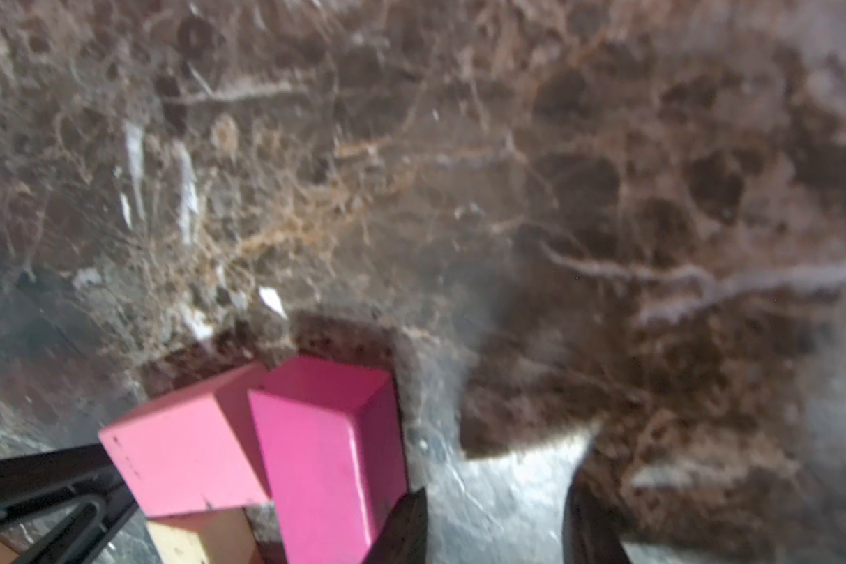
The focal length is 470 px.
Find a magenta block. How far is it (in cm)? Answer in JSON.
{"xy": [326, 410], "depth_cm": 9.5}
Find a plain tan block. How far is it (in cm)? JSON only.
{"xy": [206, 544], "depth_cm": 13.3}
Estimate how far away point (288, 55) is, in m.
0.09
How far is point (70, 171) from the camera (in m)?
0.13
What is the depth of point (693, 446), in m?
0.08
